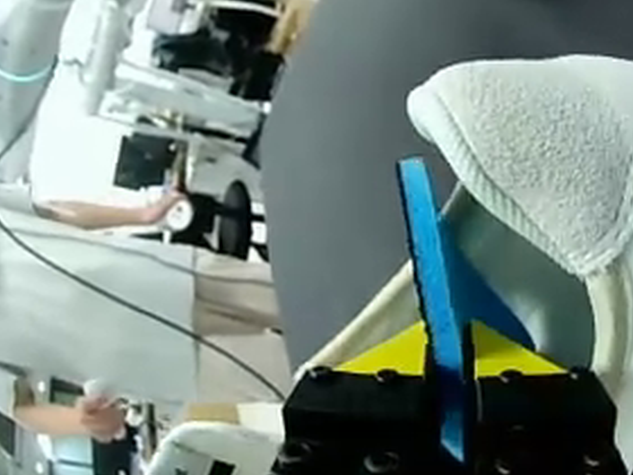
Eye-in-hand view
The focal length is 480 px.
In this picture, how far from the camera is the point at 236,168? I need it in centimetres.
255.0

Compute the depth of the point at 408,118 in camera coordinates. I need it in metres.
0.322

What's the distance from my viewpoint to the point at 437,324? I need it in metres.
0.098

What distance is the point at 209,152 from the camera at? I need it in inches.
102.2

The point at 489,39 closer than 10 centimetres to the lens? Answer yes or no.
No

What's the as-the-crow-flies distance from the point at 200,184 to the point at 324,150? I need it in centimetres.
229.2

